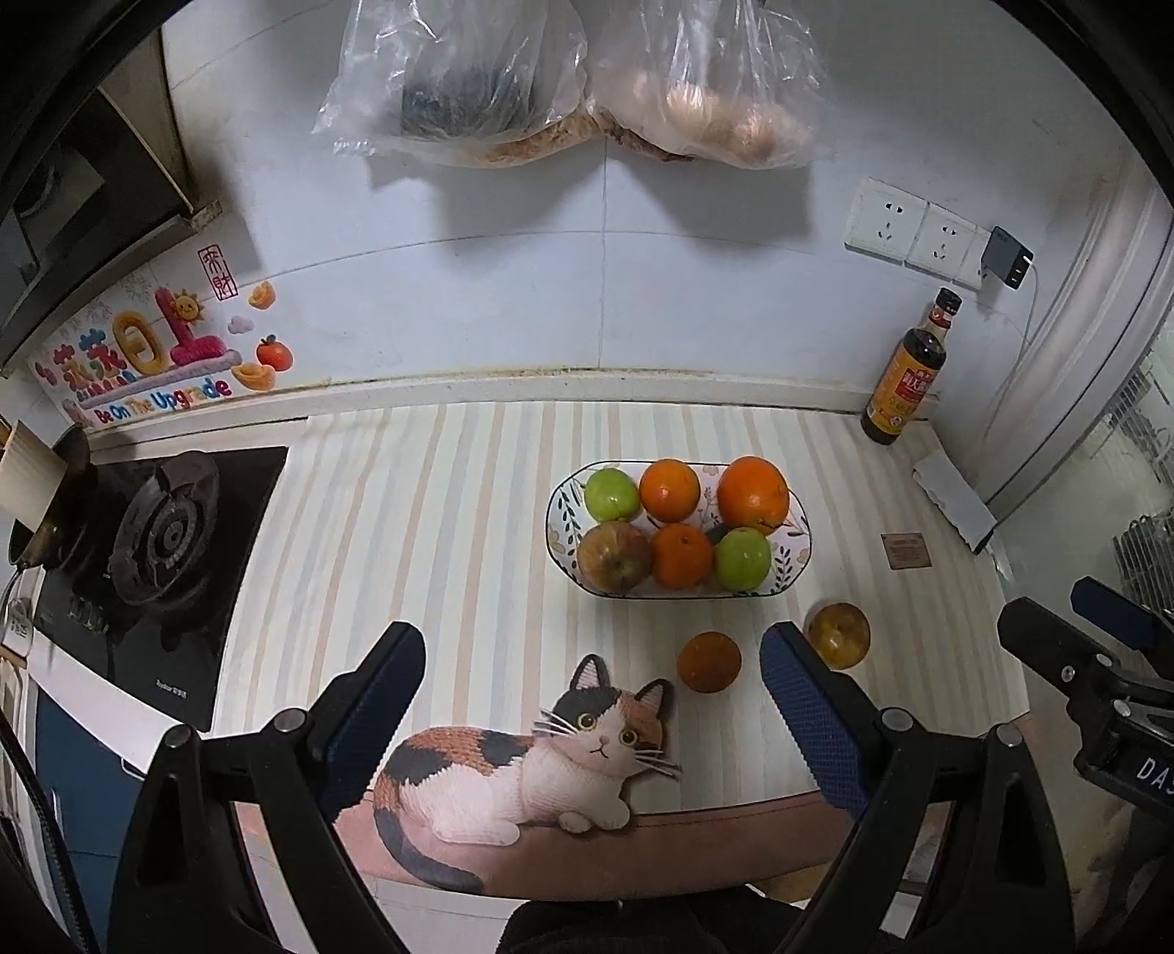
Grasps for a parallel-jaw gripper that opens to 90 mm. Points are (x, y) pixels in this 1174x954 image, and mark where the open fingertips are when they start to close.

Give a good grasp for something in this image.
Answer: [[679, 637], [732, 696]]

